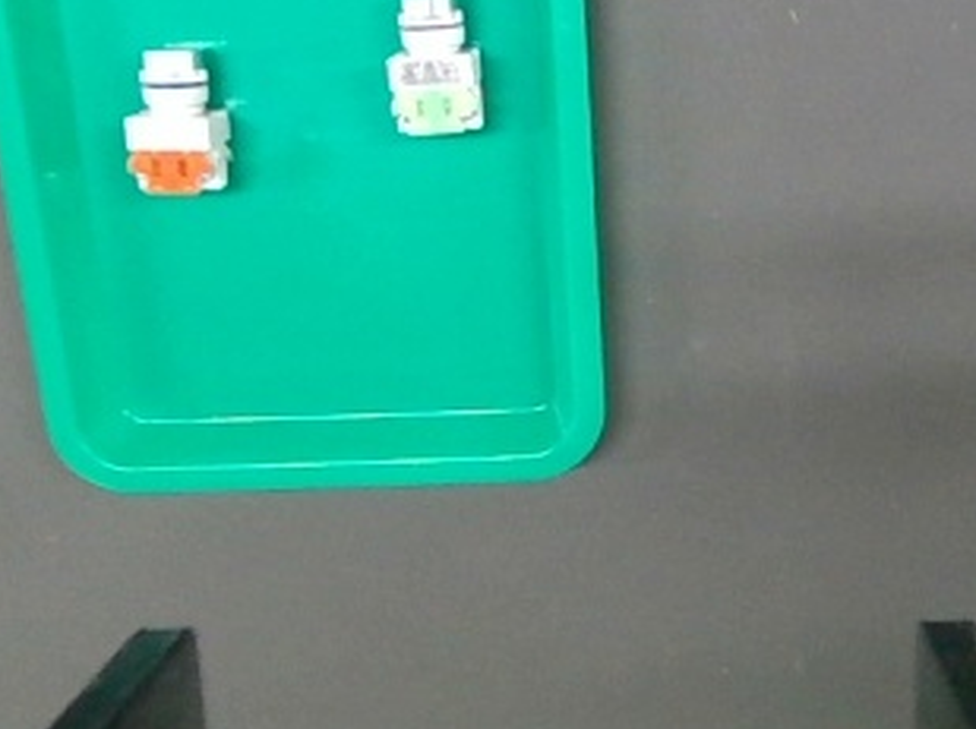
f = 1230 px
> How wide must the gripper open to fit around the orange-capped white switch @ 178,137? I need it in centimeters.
Approximately 4.5 centimeters.
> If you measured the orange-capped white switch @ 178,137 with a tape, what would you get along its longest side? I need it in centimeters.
6.4 centimeters.
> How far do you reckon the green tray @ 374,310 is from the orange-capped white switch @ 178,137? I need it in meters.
It's about 0.120 meters.
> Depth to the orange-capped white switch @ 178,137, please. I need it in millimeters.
540 millimeters or so.
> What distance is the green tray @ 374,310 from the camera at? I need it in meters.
That's 0.587 meters.
